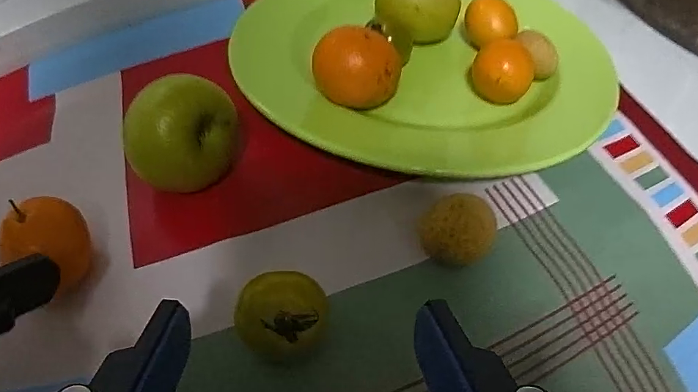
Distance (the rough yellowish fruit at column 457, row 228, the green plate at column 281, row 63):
131 millimeters
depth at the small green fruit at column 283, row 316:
127 millimeters
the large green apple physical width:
49 millimeters
